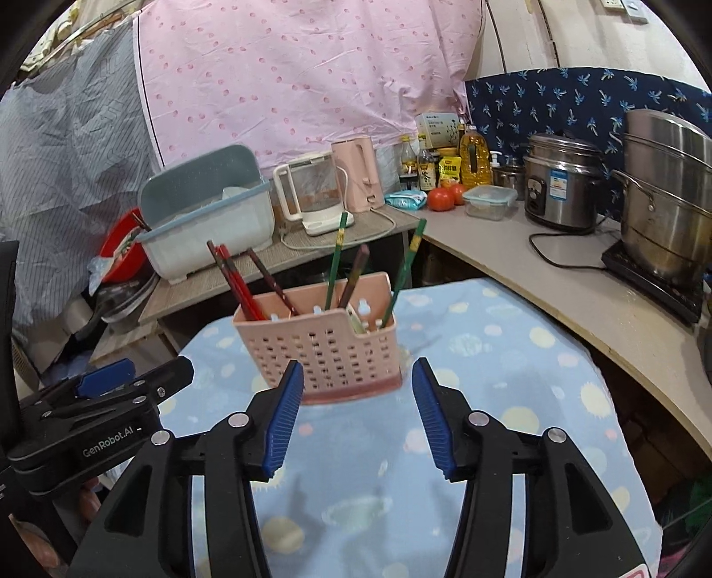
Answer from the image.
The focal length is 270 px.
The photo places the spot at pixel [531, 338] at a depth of 38.0 centimetres.
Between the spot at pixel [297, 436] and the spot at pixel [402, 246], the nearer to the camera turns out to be the spot at pixel [297, 436].
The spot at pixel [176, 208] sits 74.0 centimetres from the camera.
